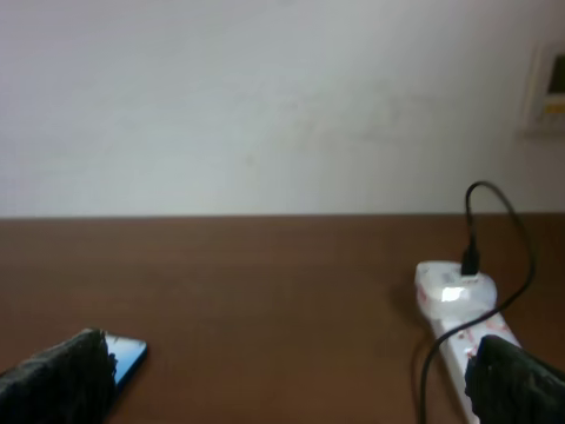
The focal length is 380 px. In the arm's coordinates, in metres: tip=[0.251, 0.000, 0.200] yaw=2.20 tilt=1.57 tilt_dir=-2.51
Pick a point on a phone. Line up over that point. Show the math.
Phone: at (128, 349)
Spot straight below the gripper: below the picture
Gap right in the picture ≈ -0.171 m
Gap up in the picture ≈ 0.207 m
Picture right, in the arm's axes = (cos(yaw), sin(yaw)) = (cos(2.20), sin(2.20)) = (-0.589, 0.808)
Picture up, in the arm's axes = (-sin(yaw), cos(yaw)) = (-0.808, -0.589)
Move = gap right × picture right + gap up × picture up = -0.171 × (-0.589, 0.808) + 0.207 × (-0.808, -0.589) = (-0.067, -0.260) m
Target = tip + move = (0.251, 0.000) + (-0.067, -0.260) = (0.184, -0.260) m
Distance to move = √((-0.067)² + (-0.260)²) = 0.268 m
Lined up to begin with (within 0.02 m)? 0.268 ≥ 0.02, so no
